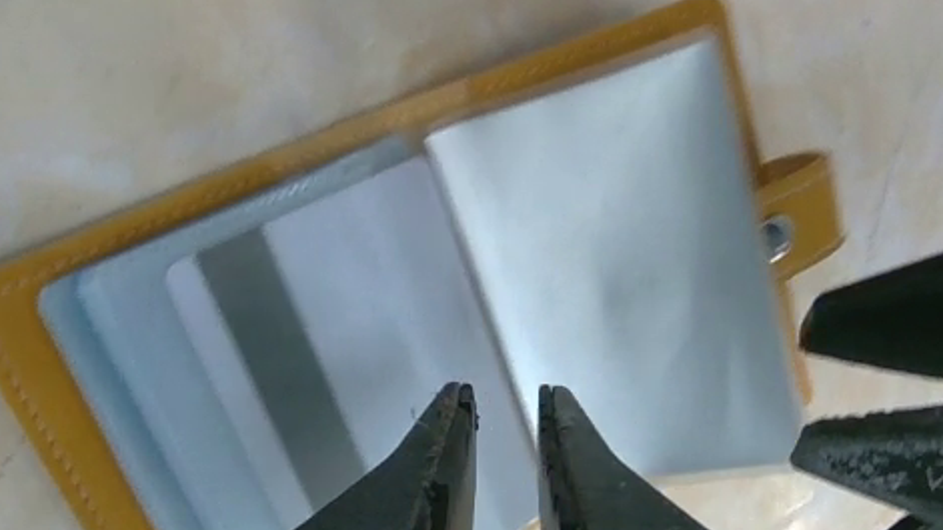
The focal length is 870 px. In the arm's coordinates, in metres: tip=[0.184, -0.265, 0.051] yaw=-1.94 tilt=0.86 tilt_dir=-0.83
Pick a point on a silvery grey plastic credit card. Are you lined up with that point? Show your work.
Silvery grey plastic credit card: pixel (323, 317)
Going straight down, the gripper lands at: (436, 375)
Offset right in the image ~ -0.023 m
Offset up in the image ~ 0.013 m
Image right, in the arm's axes = (cos(yaw), sin(yaw)) = (cos(-1.94), sin(-1.94)) = (-0.361, -0.933)
Image up, in the arm's axes = (-sin(yaw), cos(yaw)) = (0.933, -0.361)
Move = offset right * image right + offset up * image up = -0.023 * (-0.361, -0.933) + 0.013 * (0.933, -0.361) = (0.020, 0.017) m
Goal = tip + move = (0.184, -0.265) + (0.020, 0.017) = (0.204, -0.248) m
Distance to move = sqrt(0.020**2 + 0.017**2) = 0.026 m
Lined up (within 0.02 m)? 0.026 >= 0.02, so no
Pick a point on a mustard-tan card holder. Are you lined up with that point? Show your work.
Mustard-tan card holder: pixel (583, 247)
Going straight down, the gripper lands at: (436, 375)
Offset right in the image ~ 0.028 m
Offset up in the image ~ 0.026 m
Image right, in the arm's axes = (cos(yaw), sin(yaw)) = (cos(-1.94), sin(-1.94)) = (-0.361, -0.933)
Image up, in the arm's axes = (-sin(yaw), cos(yaw)) = (0.933, -0.361)
Move = offset right * image right + offset up * image up = 0.028 * (-0.361, -0.933) + 0.026 * (0.933, -0.361) = (0.014, -0.036) m
Goal = tip + move = (0.184, -0.265) + (0.014, -0.036) = (0.198, -0.301) m
Distance to move = sqrt(0.014**2 + (-0.036)**2) = 0.039 m
Lined up (within 0.02 m)? 0.039 >= 0.02, so no
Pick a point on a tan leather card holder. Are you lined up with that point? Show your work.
Tan leather card holder: pixel (583, 77)
Going straight down, the gripper lands at: (436, 375)
Offset right in the image ~ 0.029 m
Offset up in the image ~ 0.059 m
Image right, in the arm's axes = (cos(yaw), sin(yaw)) = (cos(-1.94), sin(-1.94)) = (-0.361, -0.933)
Image up, in the arm's axes = (-sin(yaw), cos(yaw)) = (0.933, -0.361)
Move = offset right * image right + offset up * image up = 0.029 * (-0.361, -0.933) + 0.059 * (0.933, -0.361) = (0.045, -0.048) m
Goal = tip + move = (0.184, -0.265) + (0.045, -0.048) = (0.229, -0.313) m
Distance to move = sqrt(0.045**2 + (-0.048)**2) = 0.066 m
Lined up (within 0.02 m)? 0.066 >= 0.02, so no
